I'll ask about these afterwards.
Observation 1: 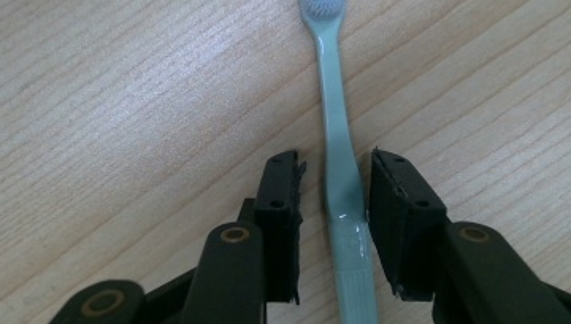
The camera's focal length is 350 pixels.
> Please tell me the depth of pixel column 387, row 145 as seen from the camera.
Roughly 107 millimeters from the viewpoint.
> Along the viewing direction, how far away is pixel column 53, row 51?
100 millimeters.
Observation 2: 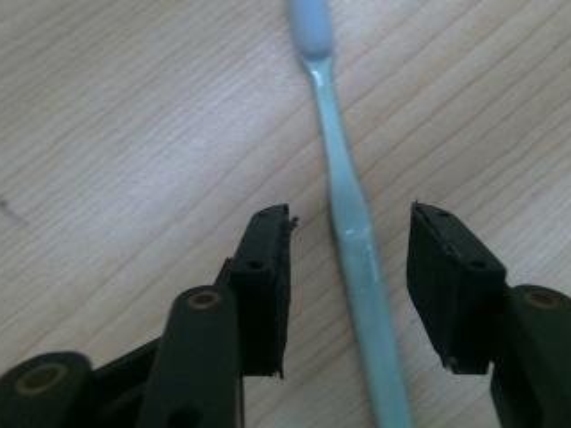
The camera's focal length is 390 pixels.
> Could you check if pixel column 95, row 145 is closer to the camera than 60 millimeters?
No.
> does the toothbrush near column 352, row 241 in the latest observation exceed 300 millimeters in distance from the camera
No.
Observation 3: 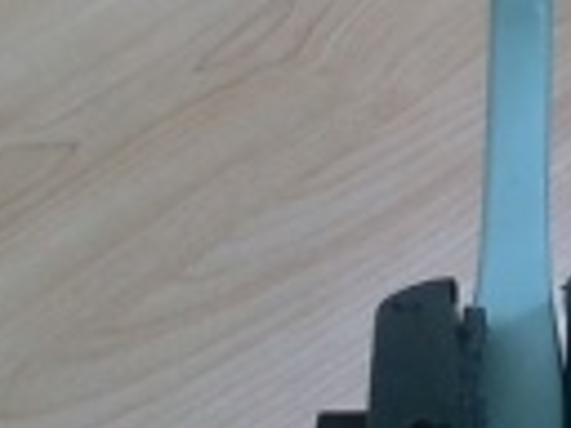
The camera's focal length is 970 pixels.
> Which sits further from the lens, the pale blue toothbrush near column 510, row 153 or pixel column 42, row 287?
Pixel column 42, row 287, by depth.
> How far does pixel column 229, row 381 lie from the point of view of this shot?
Looks like 232 millimeters.
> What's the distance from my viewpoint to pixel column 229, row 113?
Looks like 268 millimeters.
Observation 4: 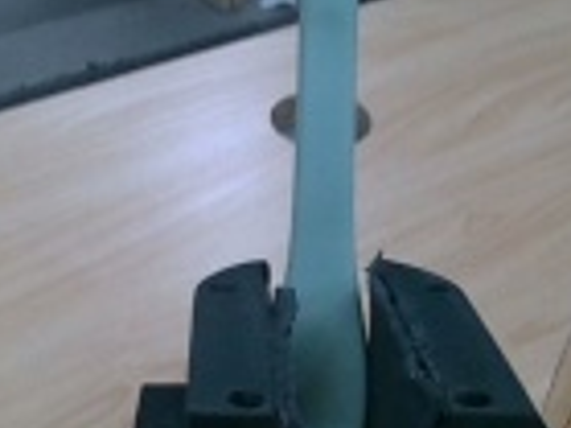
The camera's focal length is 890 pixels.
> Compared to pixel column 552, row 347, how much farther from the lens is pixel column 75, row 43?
That's about 1285 millimeters.
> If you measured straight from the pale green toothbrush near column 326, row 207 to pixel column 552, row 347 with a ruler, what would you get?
About 257 millimeters.
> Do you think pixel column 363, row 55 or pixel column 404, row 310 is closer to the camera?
Pixel column 404, row 310, it seems.
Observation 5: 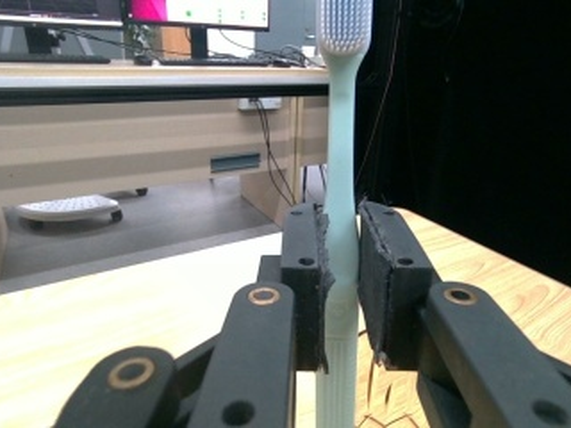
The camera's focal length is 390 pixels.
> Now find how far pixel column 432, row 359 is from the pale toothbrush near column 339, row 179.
approx 48 millimeters
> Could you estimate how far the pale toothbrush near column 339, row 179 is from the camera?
Estimated at 101 millimeters.
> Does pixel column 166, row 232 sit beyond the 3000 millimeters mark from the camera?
No.
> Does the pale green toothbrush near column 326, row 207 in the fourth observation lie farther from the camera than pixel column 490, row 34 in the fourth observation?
No.
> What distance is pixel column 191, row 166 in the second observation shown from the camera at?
Roughly 131 millimeters.
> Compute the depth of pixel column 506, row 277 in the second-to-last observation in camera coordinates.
364 millimeters from the camera.
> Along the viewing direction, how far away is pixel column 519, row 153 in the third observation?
It's about 100 millimeters away.
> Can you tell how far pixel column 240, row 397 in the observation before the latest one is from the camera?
Pixel column 240, row 397 in the observation before the latest one sits about 80 millimeters away.
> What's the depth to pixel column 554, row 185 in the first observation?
Approximately 110 millimeters.
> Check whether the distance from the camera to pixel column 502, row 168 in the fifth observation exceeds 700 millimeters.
Yes.
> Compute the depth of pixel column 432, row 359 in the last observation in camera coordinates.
I'd say 73 millimeters.
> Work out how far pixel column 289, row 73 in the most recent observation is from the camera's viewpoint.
Close to 1374 millimeters.
